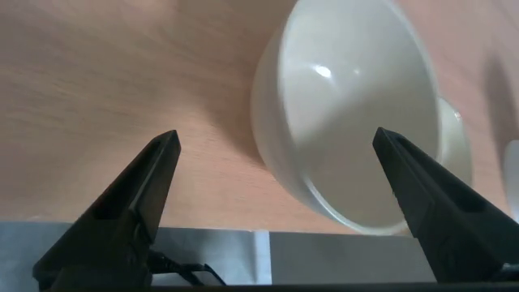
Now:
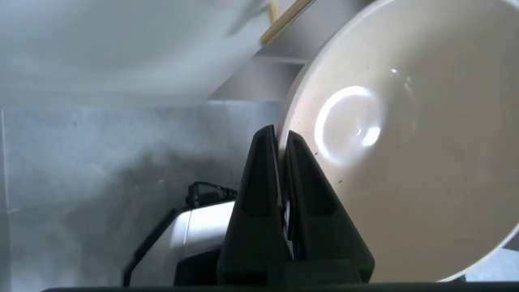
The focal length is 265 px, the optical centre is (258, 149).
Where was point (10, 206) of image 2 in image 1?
out of view
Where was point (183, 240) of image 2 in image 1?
out of view
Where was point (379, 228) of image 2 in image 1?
out of view
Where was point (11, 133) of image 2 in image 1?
out of view
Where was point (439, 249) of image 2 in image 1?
out of view
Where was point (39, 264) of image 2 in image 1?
out of view
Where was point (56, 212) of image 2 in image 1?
out of view
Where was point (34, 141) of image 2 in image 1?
out of view
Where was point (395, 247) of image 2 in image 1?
out of view
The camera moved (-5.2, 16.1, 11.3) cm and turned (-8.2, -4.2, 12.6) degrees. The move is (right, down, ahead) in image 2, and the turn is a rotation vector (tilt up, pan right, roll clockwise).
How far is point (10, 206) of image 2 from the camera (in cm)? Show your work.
Match in image 1: out of view, so can't triangulate
Estimated depth ≈ 60.5 cm
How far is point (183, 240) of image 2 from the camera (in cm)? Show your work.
Match in image 1: out of view, so can't triangulate
Estimated depth ≈ 55.8 cm
